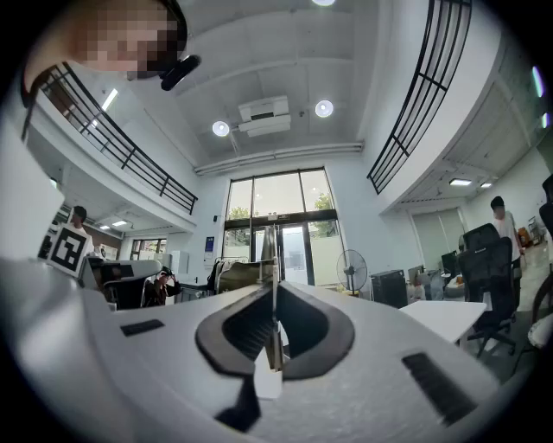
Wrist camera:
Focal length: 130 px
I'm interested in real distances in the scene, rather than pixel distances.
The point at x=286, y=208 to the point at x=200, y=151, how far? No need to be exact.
443 cm
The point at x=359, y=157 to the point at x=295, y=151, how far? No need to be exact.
246 cm
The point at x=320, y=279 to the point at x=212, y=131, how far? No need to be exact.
634 cm
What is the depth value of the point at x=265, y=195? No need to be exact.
458 cm
